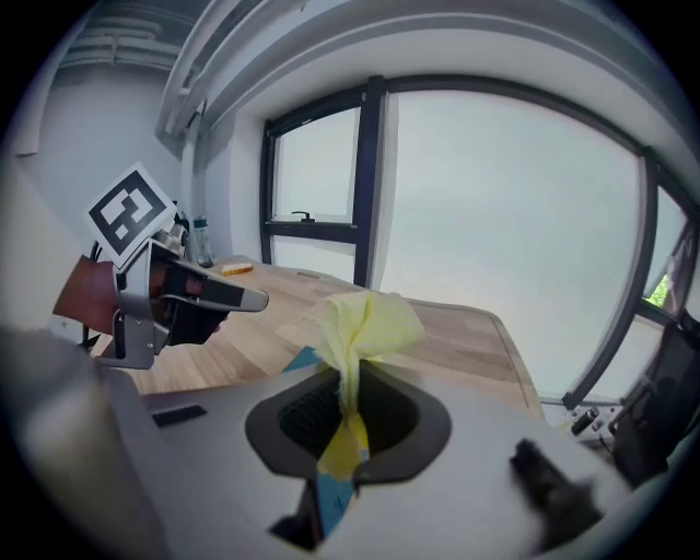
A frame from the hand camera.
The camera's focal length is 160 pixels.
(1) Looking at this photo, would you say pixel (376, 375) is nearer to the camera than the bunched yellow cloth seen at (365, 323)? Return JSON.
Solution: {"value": true}
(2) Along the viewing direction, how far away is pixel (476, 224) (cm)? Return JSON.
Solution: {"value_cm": 64.5}
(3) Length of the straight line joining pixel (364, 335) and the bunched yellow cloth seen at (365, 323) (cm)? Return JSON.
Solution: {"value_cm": 0.8}
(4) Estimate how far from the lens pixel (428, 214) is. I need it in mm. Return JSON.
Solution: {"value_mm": 747}
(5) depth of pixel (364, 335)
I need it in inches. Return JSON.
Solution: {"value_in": 4.1}
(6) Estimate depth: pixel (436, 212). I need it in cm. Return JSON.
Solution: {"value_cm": 72.3}
